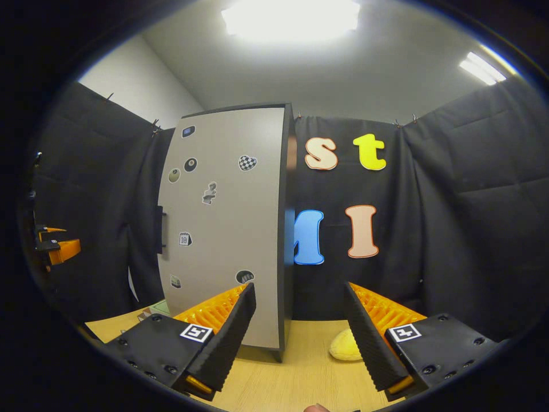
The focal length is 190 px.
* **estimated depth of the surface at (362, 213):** 89.4 centimetres
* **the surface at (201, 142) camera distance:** 41.3 centimetres
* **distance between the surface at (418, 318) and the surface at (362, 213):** 91.8 centimetres
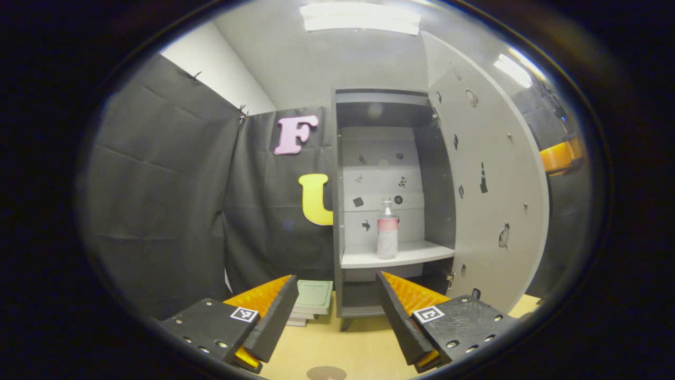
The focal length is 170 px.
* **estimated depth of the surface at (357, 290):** 59.2 centimetres
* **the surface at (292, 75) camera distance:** 182.1 centimetres
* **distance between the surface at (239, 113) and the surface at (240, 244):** 118.8 centimetres
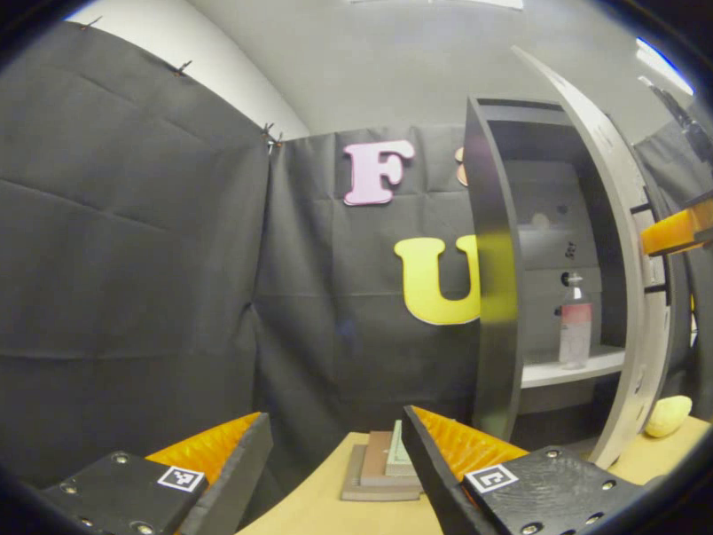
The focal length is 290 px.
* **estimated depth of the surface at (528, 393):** 61.4 centimetres
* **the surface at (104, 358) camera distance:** 43.0 centimetres
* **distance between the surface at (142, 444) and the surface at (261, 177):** 124.2 centimetres
